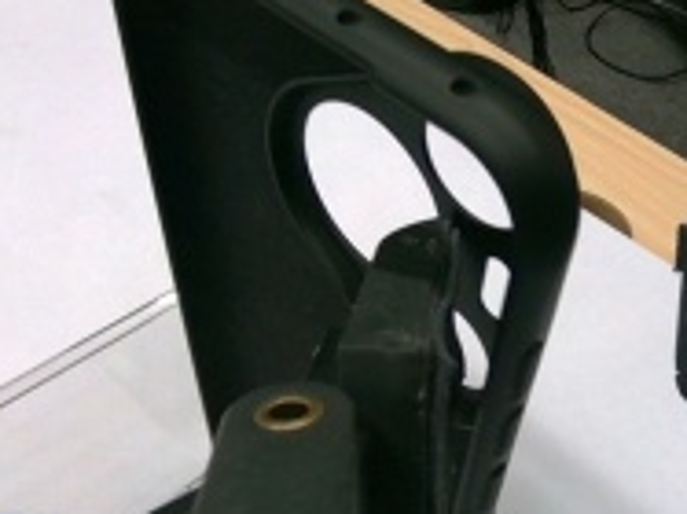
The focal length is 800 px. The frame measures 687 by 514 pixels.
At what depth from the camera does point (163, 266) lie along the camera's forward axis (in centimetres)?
29.4

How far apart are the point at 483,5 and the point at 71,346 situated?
154.3 centimetres

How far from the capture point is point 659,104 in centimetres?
147.3

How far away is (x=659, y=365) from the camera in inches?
10.43

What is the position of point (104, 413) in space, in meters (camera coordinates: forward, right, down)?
(0.253, -0.068, 0.046)

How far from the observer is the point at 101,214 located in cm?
31.2

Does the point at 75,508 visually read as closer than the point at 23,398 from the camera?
Yes

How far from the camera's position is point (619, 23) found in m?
1.677

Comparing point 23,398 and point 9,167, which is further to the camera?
point 9,167

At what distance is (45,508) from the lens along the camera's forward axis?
23.3 centimetres

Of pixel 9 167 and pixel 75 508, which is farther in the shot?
pixel 9 167

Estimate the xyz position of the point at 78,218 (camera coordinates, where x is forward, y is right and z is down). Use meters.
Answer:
(0.310, -0.092, -0.014)

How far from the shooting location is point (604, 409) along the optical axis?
0.252 meters

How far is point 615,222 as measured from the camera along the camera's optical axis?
347mm

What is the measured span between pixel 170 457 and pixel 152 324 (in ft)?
0.165

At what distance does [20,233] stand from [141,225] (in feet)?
0.129

